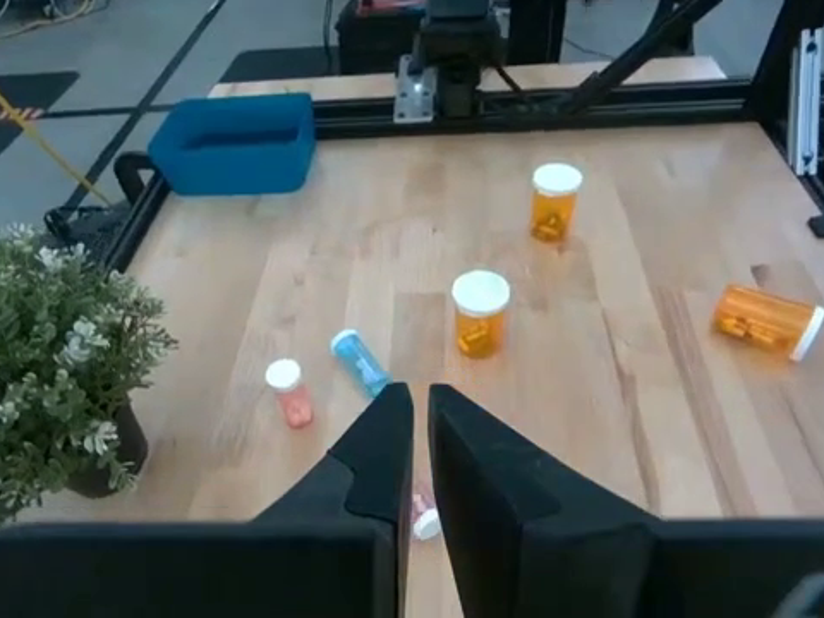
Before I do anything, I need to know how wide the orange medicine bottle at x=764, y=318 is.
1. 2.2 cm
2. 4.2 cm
2.

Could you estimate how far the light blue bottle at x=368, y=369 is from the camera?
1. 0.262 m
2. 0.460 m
2.

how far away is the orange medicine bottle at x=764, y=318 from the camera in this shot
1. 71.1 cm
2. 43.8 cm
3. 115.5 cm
2.

